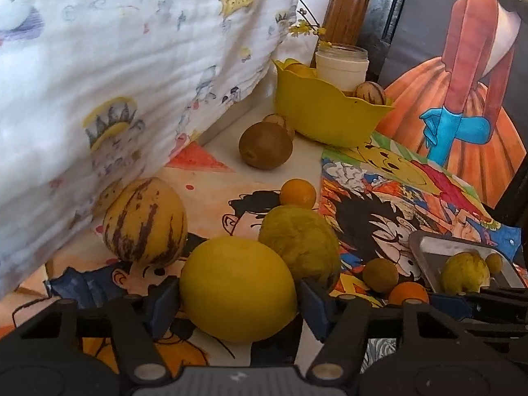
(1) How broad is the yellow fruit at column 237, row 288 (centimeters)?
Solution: Approximately 5.3 cm.
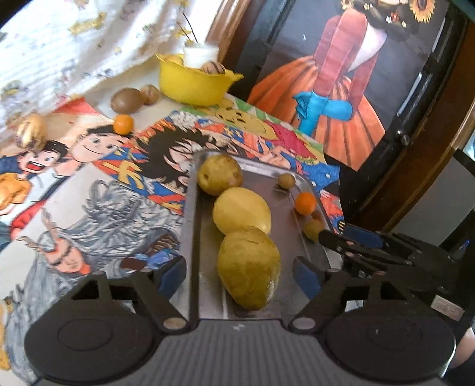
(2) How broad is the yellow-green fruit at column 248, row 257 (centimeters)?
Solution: Approximately 5.3 cm.
